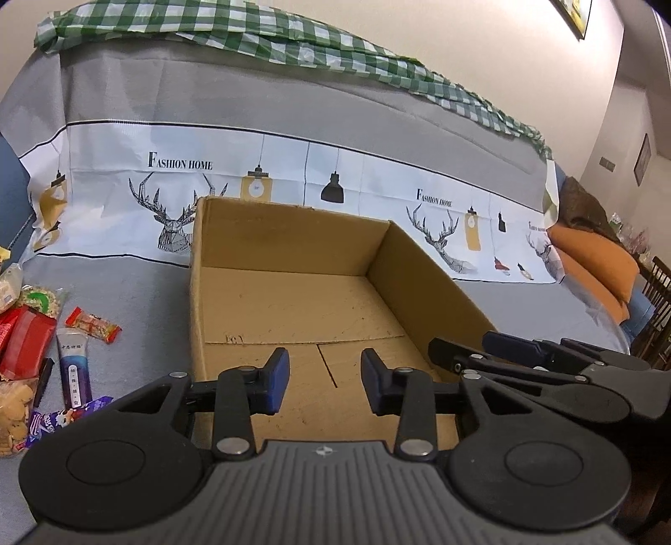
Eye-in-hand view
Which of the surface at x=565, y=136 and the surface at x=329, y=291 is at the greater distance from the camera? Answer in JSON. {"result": "surface at x=565, y=136"}
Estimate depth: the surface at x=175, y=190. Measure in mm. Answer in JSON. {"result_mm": 512}
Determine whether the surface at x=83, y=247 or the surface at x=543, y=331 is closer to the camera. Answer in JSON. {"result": "surface at x=83, y=247"}
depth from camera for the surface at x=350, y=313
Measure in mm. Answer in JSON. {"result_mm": 416}
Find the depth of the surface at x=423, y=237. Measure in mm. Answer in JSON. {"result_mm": 754}
